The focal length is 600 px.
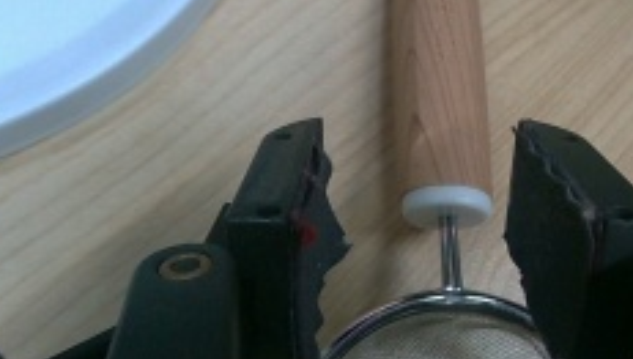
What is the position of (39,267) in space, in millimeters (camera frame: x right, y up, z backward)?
(-60, -19, -136)

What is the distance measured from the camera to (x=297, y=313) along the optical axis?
79mm

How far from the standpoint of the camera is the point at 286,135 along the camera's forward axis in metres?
0.10

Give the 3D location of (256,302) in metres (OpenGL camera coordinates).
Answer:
(-0.008, -0.016, -0.079)

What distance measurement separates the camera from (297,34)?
165mm

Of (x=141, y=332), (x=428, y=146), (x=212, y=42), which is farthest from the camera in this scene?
(x=212, y=42)

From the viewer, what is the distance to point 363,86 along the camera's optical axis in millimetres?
162

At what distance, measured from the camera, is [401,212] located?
0.14m

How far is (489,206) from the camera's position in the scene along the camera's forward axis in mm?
134

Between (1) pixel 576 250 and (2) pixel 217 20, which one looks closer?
(1) pixel 576 250

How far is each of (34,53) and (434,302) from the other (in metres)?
0.11

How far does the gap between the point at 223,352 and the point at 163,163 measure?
9.4cm

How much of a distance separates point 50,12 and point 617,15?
16.7cm

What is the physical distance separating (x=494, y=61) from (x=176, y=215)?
100 mm

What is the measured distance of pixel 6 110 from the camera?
5.34 inches

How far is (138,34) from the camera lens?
14.6cm

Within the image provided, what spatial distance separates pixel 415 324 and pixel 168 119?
0.08m

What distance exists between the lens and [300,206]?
81 mm

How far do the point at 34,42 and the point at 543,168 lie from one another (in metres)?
0.12

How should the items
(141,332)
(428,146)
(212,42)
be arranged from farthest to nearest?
(212,42), (428,146), (141,332)

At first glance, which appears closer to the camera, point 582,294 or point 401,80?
point 582,294

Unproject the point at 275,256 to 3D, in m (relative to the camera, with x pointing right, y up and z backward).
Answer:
(-0.005, -0.010, -0.076)

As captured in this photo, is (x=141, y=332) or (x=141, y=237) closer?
(x=141, y=332)
